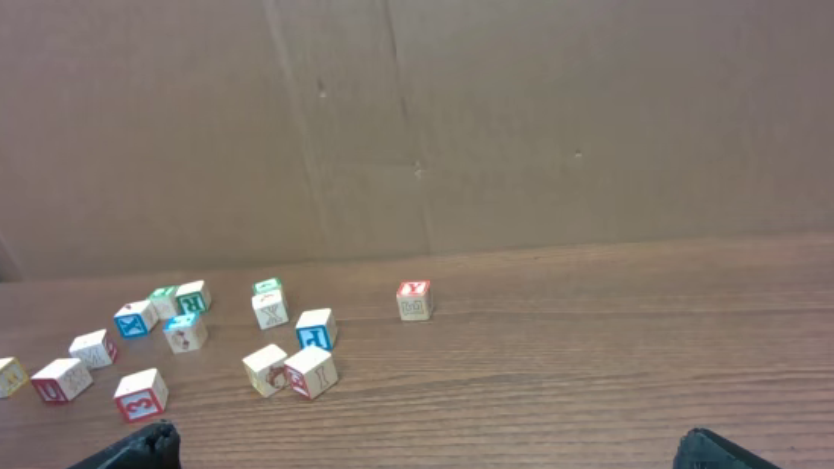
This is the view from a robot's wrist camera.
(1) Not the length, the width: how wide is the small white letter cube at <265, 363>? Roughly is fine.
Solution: 3 cm
